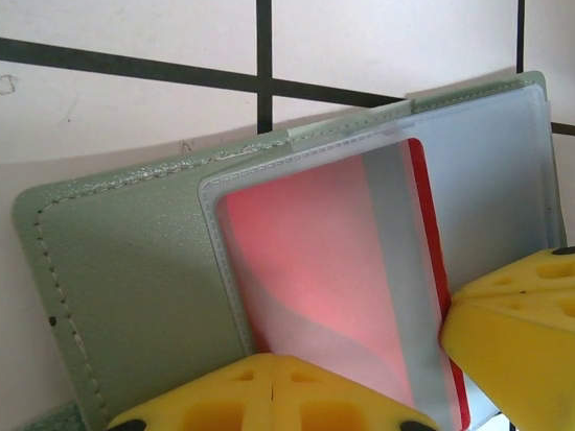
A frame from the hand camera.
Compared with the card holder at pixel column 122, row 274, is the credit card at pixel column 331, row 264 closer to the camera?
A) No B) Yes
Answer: A
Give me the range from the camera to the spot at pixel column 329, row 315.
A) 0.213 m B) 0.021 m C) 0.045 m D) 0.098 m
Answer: D
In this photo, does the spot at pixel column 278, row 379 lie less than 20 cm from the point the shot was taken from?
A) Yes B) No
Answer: A
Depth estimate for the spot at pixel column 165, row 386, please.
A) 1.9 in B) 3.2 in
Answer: B
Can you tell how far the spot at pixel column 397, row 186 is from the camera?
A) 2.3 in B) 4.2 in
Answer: B
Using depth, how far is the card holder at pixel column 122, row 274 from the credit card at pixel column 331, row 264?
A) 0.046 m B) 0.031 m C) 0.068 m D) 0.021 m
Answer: A
